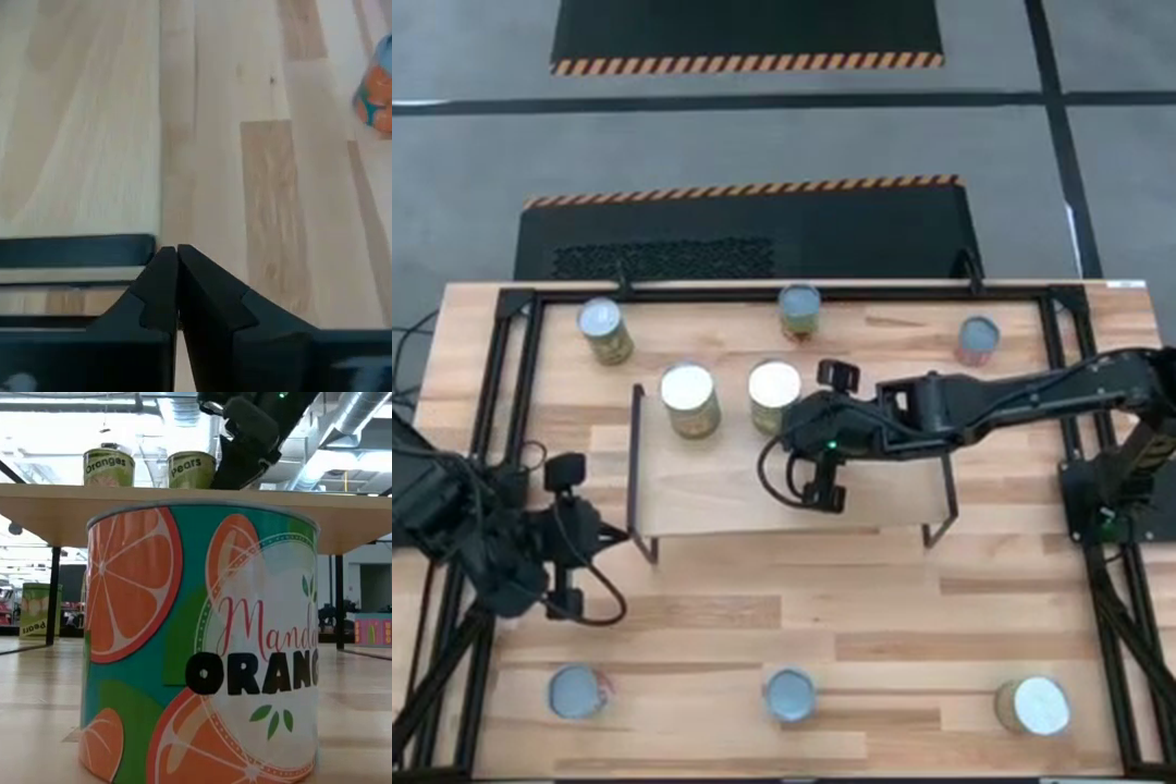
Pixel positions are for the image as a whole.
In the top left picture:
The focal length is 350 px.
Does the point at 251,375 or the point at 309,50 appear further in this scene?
the point at 309,50

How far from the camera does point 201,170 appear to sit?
1.066 ft

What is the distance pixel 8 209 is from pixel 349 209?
0.258 m

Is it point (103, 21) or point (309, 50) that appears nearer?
point (103, 21)

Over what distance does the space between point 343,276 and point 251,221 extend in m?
0.078

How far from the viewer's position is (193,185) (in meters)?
0.319

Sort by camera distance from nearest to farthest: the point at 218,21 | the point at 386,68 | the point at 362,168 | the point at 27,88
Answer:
the point at 27,88
the point at 386,68
the point at 362,168
the point at 218,21

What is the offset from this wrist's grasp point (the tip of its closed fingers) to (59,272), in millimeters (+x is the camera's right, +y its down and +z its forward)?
(-47, 10, 23)

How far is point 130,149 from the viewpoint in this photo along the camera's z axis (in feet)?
0.531

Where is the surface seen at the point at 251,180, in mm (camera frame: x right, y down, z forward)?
(46, -14, 319)

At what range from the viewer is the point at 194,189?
1.040ft

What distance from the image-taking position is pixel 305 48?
38.3 centimetres

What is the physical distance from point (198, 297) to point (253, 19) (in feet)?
1.307

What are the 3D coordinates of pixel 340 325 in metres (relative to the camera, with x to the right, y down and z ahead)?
(0.101, 0.093, 0.266)

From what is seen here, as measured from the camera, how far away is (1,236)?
0.469 feet

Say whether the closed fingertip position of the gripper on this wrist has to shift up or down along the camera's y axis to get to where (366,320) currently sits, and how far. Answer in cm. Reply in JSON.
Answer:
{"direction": "down", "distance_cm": 6.8}

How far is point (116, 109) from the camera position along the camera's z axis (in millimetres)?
173

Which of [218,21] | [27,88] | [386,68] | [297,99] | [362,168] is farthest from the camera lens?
[218,21]

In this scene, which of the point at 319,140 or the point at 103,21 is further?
the point at 319,140

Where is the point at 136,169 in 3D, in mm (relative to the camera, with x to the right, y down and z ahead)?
(-27, -12, 157)

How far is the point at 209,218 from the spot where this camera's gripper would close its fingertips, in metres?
0.196

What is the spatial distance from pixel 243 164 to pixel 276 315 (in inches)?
10.48

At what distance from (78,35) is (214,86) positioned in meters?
0.190

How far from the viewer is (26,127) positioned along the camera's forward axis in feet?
0.560

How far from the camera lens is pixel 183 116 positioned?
1.154ft

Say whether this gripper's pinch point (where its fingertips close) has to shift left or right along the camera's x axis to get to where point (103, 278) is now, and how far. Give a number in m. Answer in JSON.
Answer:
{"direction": "left", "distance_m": 0.029}

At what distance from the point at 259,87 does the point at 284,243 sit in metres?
0.161
